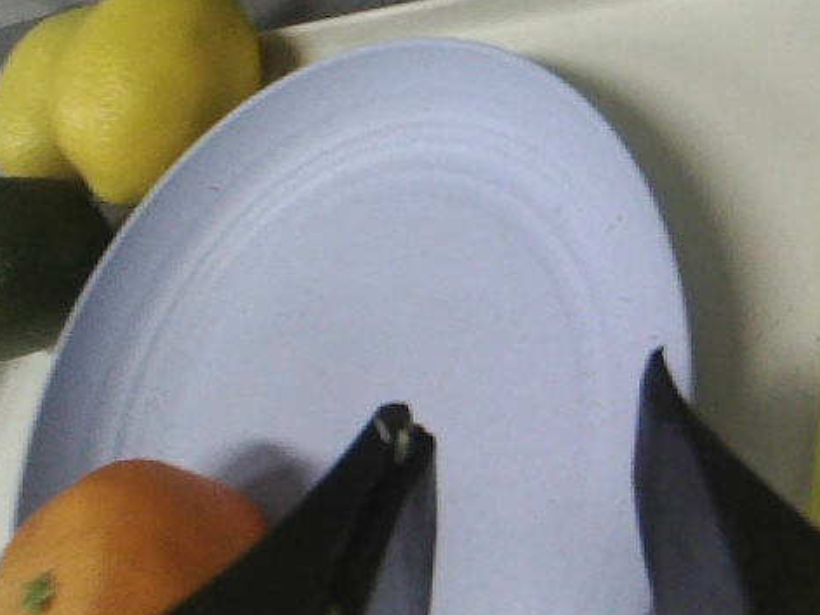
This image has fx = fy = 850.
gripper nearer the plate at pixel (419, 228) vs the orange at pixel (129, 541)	The orange
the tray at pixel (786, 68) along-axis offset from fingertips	120 millimeters
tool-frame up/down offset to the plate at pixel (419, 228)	Down by 22 millimeters
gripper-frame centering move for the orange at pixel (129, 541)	Left by 89 millimeters, down by 63 millimeters
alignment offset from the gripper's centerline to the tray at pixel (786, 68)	Right by 65 millimeters, up by 32 millimeters
